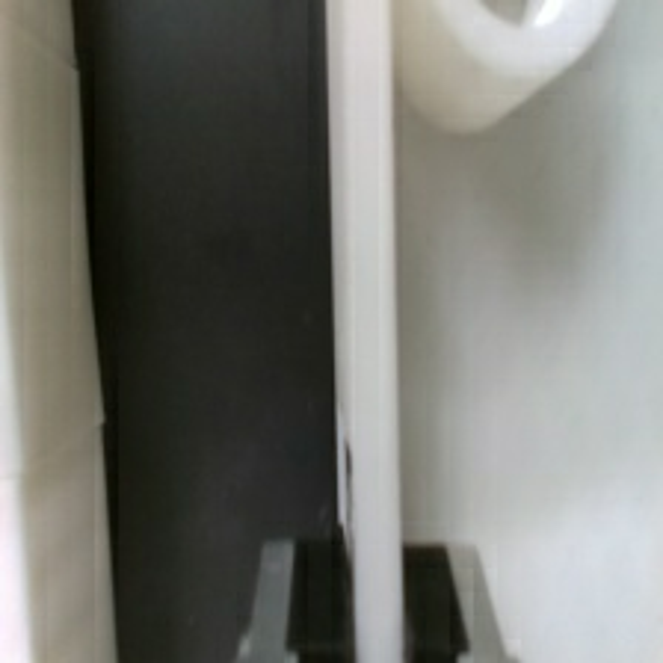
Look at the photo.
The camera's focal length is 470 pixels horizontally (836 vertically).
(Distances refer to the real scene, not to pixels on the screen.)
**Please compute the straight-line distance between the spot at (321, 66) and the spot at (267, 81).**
1.3 cm

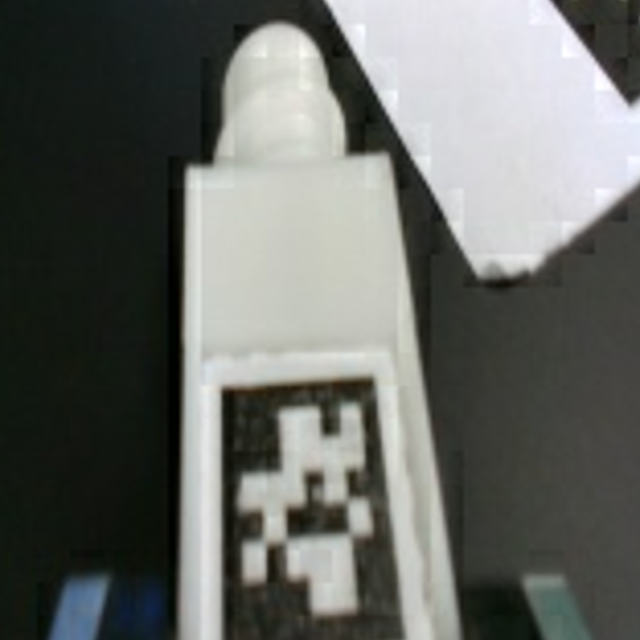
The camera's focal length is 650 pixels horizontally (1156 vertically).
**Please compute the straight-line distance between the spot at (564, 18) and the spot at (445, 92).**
3.8 cm

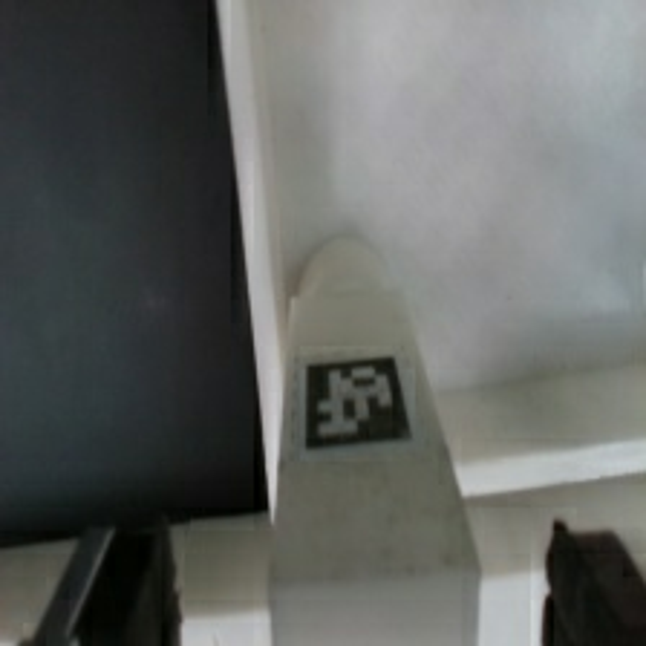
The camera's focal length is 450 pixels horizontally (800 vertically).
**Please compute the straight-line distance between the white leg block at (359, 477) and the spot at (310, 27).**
8.4 cm

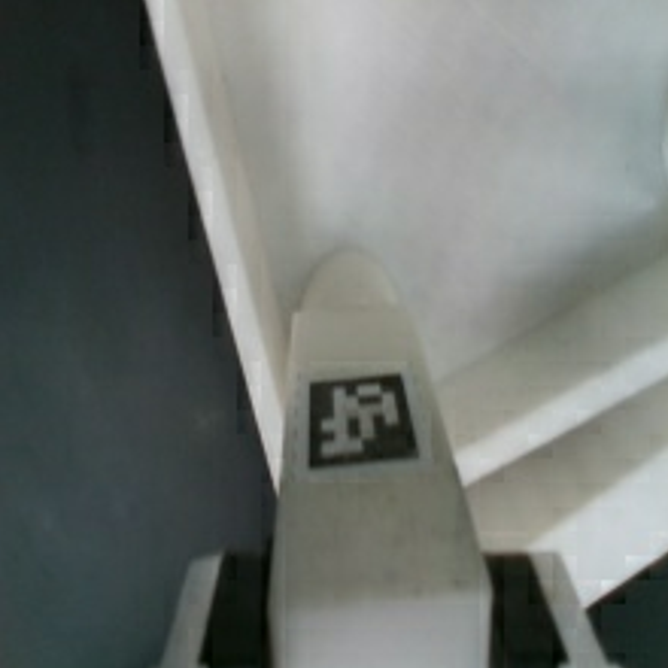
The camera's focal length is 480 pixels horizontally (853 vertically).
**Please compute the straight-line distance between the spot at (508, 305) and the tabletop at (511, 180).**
2.3 cm

